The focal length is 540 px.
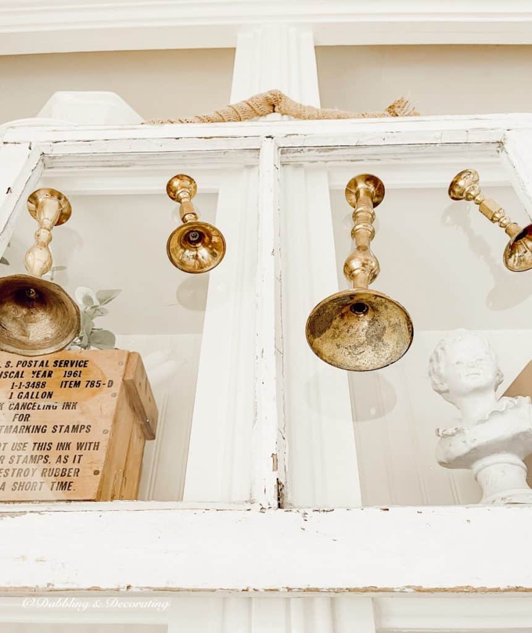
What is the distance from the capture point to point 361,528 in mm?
476

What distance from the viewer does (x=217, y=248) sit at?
0.79 metres

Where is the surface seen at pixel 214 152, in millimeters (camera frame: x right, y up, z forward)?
(-85, 273, 896)

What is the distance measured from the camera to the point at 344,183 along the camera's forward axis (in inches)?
34.7

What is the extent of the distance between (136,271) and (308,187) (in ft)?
0.99

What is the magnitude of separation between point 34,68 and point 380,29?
36.6 inches

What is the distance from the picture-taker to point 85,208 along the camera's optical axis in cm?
86

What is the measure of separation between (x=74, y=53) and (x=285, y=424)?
134 cm

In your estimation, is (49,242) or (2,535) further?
(49,242)

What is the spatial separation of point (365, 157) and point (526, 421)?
1.60ft

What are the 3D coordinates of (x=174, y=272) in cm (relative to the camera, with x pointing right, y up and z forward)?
(-14, 6, 80)

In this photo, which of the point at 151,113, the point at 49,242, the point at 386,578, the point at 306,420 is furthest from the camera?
the point at 151,113

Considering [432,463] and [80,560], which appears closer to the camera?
[80,560]

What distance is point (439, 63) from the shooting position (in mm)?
1419

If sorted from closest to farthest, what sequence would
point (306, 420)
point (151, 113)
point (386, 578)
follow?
1. point (386, 578)
2. point (306, 420)
3. point (151, 113)

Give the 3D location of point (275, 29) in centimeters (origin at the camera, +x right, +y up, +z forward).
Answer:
(2, 71, 135)

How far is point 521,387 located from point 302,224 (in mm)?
380

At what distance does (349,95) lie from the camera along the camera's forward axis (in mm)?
1325

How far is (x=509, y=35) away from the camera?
1378 mm

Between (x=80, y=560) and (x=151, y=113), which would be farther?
(x=151, y=113)

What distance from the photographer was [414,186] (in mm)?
882

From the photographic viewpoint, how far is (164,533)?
1.58ft

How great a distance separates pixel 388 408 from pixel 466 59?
1.17 meters
